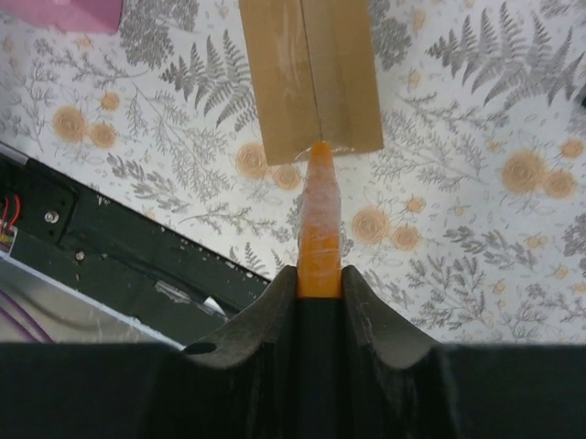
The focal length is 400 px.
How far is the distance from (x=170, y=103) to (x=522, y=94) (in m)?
0.376

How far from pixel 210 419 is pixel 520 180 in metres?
0.449

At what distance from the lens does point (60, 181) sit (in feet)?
1.568

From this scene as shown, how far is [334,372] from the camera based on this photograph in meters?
0.105

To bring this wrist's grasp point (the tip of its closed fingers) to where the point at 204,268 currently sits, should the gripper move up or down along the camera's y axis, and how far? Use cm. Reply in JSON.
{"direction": "down", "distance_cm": 3.7}

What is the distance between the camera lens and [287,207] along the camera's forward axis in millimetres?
447

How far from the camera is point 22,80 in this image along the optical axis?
1.531ft

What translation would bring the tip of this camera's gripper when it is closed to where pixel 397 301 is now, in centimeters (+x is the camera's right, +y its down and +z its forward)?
(11.0, 7.4, 29.7)

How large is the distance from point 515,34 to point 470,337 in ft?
1.082

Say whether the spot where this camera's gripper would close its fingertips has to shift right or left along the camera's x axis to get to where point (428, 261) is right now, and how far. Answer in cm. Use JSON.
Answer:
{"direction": "right", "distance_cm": 14.3}

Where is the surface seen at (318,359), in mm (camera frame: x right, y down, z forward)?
(7, 38, 107)

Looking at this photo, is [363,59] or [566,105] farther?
[566,105]

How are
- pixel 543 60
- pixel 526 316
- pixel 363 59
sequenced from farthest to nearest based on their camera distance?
pixel 526 316 → pixel 543 60 → pixel 363 59

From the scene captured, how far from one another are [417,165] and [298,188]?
0.430 ft

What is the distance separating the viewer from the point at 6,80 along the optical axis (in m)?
0.469

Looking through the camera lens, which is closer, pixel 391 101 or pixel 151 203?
pixel 391 101

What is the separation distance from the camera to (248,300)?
46.8cm

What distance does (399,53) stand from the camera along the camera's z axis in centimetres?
40.5

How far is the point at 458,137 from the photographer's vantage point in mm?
410

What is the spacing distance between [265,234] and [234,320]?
0.363 m

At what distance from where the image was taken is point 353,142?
309mm

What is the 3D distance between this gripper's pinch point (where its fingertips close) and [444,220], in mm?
318

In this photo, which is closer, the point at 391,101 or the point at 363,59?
the point at 363,59

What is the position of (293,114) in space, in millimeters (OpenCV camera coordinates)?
(1, -82, 310)

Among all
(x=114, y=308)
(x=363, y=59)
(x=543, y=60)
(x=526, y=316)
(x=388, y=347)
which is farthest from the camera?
(x=114, y=308)

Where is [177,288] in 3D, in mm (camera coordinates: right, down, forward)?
(-136, 82, 478)

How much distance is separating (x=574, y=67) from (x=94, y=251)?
56.5 cm
